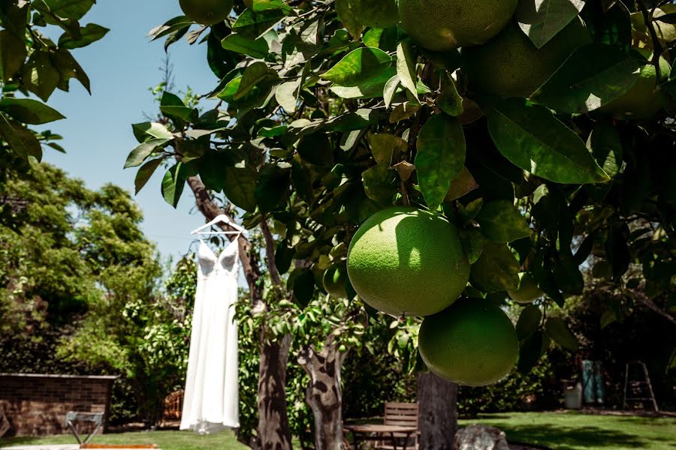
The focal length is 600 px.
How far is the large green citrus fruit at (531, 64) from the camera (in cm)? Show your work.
Endpoints: (473, 89), (582, 22)
Actual size ≈ 18.1 cm
Size in the image = sqrt((582 - 473)^2 + (89 - 22)^2) = 128 px
Distance = focal length * actual size / size in the image = 600 * 18.1 / 128 = 84.8 cm
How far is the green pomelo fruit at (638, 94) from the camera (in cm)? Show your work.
Endpoints: (669, 64), (616, 117)
Actual size ≈ 13.3 cm
Size in the image = sqrt((669 - 616)^2 + (117 - 64)^2) = 75 px
Distance = focal length * actual size / size in the image = 600 * 13.3 / 75 = 106.4 cm
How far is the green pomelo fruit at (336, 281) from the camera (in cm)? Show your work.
Endpoints: (333, 264), (337, 298)
Actual size ≈ 10.1 cm
Size in the image = sqrt((337 - 333)^2 + (298 - 264)^2) = 34 px
Distance = focal length * actual size / size in the image = 600 * 10.1 / 34 = 178.2 cm
